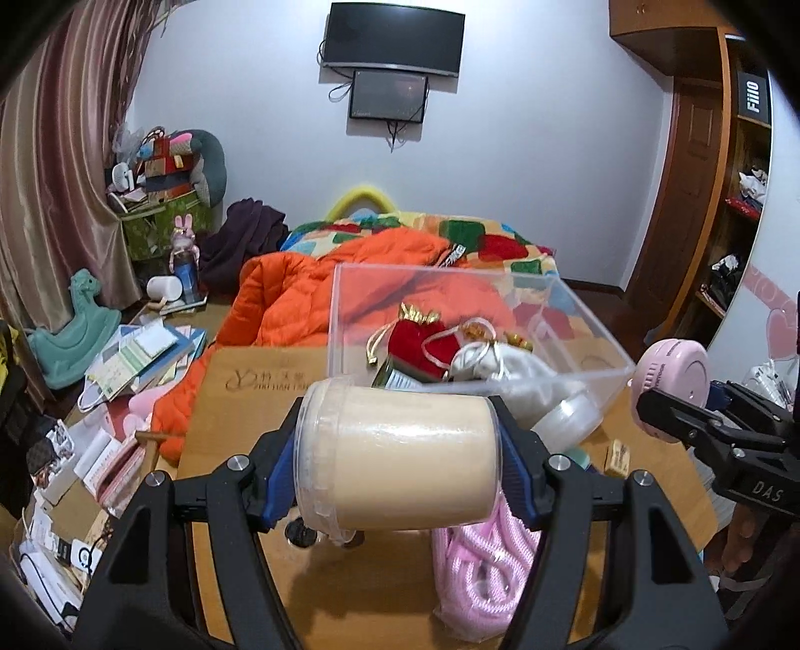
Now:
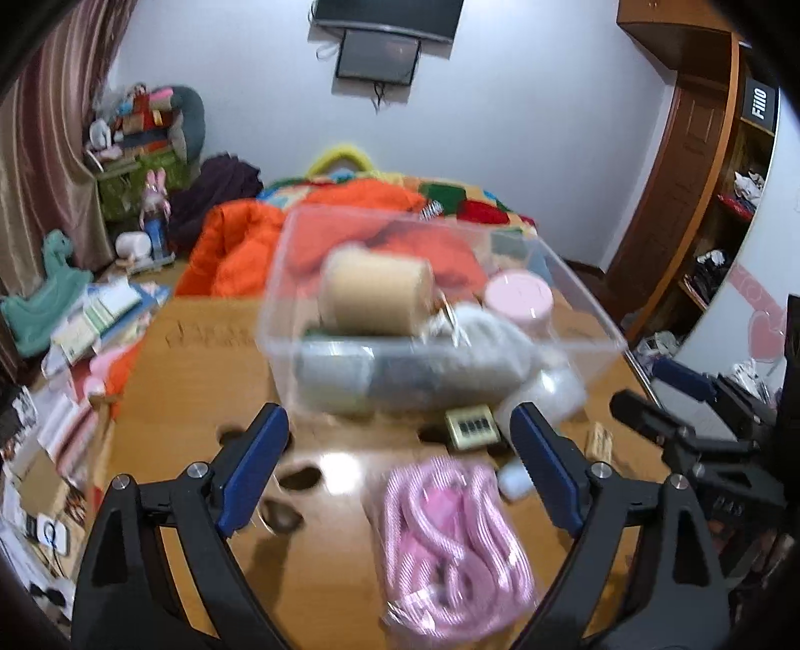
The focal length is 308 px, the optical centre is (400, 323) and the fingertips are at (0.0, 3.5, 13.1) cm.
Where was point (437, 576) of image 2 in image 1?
[480, 574]
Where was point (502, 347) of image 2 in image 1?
[528, 380]
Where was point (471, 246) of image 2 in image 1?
[495, 285]
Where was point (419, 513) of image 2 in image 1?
[463, 523]
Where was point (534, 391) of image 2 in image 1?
[554, 417]
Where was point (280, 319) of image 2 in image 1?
[335, 365]
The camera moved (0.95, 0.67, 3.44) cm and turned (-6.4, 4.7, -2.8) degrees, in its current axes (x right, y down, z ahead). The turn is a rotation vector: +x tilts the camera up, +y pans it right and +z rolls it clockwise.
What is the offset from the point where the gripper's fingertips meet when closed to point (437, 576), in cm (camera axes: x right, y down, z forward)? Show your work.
Same point in image 1: (480, 574)
Lens distortion: too large to triangulate
Depth by eye ~ 11.6 cm
Right of the camera ~ 1.9 cm
Down from the camera ~ 12.9 cm
From the fingertips = (right, down, depth) - fingertips = (1.9, 12.9, 11.6) - (0.0, 3.5, 13.1) = (1.9, 9.4, -1.5) cm
Between the fingers? no
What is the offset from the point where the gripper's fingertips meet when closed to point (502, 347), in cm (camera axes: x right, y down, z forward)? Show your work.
Same point in image 1: (528, 380)
Lens distortion: small
Without the rotation = (528, 380) rotated by (6.4, -4.7, 2.8) degrees = (496, 349)
Disparity in x = 496 - 502 = -6 px, too small to triangulate
Depth by eye ~ 17.1 cm
Right of the camera ~ 5.9 cm
Down from the camera ~ 1.4 cm
From the fingertips = (right, down, depth) - fingertips = (5.9, 1.4, 17.1) - (0.0, 3.5, 13.1) = (5.9, -2.1, 4.0) cm
Between the fingers? no
